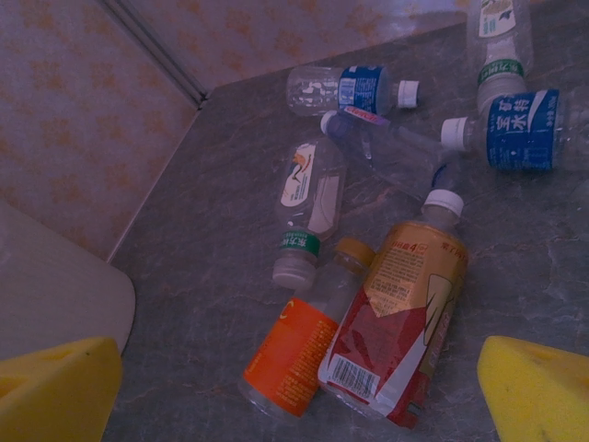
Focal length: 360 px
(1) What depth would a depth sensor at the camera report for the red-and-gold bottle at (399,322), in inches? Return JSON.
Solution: {"estimate_in": 9.6}
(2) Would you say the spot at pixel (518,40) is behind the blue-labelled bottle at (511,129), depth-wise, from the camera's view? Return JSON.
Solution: {"estimate": true}
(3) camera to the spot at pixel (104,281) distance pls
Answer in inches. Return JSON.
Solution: {"estimate_in": 18.4}
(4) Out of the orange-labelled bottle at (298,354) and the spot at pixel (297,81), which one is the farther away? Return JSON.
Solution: {"estimate": "spot at pixel (297,81)"}
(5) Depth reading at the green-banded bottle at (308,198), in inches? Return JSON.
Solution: {"estimate_in": 14.1}
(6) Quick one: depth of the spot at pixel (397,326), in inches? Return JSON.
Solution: {"estimate_in": 9.5}
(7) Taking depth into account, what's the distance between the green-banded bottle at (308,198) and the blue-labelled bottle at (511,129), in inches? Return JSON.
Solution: {"estimate_in": 7.2}
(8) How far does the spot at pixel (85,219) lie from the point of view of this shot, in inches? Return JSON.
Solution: {"estimate_in": 25.8}
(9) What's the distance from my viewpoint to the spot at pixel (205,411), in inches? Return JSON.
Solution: {"estimate_in": 13.9}
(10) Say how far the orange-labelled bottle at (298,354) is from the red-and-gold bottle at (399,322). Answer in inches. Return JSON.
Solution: {"estimate_in": 3.3}
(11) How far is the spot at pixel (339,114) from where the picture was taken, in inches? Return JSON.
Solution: {"estimate_in": 16.3}
